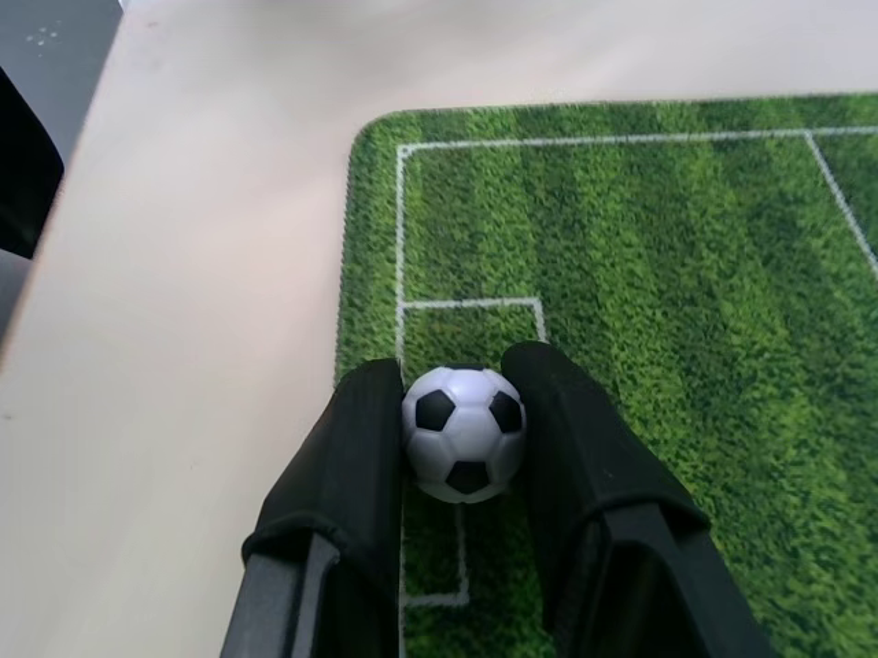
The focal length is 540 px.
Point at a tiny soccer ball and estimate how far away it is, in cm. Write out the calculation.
Position in the image: (464, 431)
Edge pixels: (465, 368), (465, 502)
Span in pixels = 502 - 368 = 134 px
Physical span ≈ 2.0 cm
Depth = focal length × physical span / span in pixels = 540 × 2.0 / 134 = 8.1 cm
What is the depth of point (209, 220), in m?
0.13
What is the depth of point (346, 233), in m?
0.12
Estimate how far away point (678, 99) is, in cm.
14.7
